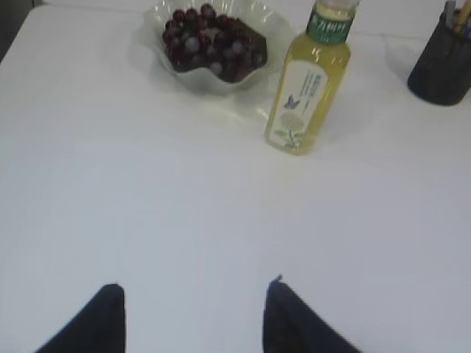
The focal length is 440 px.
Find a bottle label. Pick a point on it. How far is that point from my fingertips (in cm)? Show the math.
Where the fingertips would meet: pixel (195, 313), depth: about 12.0 cm
Bottle label: pixel (304, 83), depth: about 42.9 cm
Ahead = object depth - fingertip depth = 42.9 - 12.0 = 30.9 cm
Right of the fingertips: about 11.3 cm
Down from the fingertips: about -14.4 cm
Total distance = sqrt(ahead^2 + right^2 + down^2) = sqrt(30.9^2 + 11.3^2 + (-14.4)^2) = 35.9 cm
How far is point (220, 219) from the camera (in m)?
0.441
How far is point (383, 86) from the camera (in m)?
0.577
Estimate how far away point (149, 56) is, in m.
0.593
